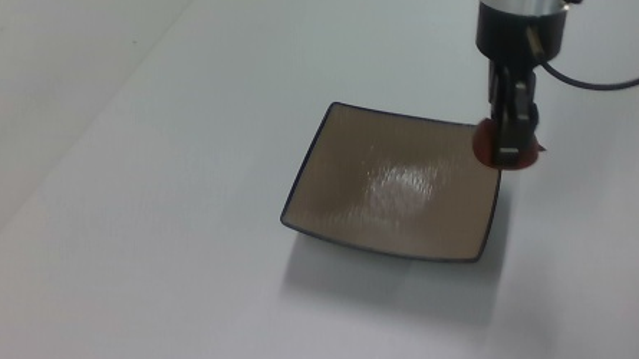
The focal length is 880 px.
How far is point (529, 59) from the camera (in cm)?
75.6
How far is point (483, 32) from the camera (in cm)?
77.1
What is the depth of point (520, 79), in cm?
76.7
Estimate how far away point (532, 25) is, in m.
0.74
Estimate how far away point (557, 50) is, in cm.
76.9
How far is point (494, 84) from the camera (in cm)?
79.3
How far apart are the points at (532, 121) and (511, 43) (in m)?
0.07
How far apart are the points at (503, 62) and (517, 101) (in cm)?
3.6
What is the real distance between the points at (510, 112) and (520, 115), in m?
0.009
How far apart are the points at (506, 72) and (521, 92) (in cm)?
2.4
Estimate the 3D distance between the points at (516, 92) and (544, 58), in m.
0.04
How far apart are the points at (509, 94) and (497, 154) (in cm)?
8.9
